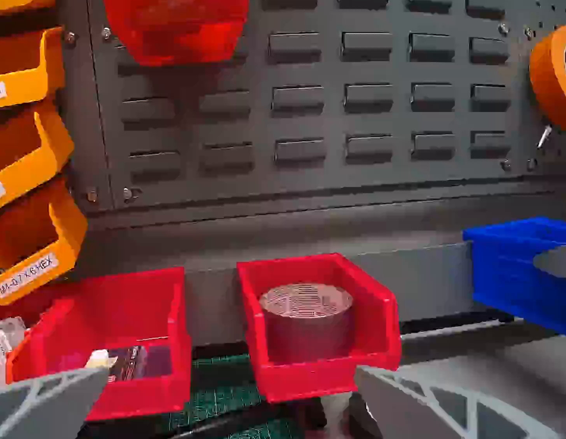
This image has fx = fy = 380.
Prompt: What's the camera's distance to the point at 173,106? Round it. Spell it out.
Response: Fourteen inches

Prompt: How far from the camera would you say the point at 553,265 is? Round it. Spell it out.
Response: Twelve inches

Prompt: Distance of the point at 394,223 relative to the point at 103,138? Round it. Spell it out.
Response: Thirteen inches

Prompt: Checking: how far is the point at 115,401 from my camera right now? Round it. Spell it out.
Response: Nine inches

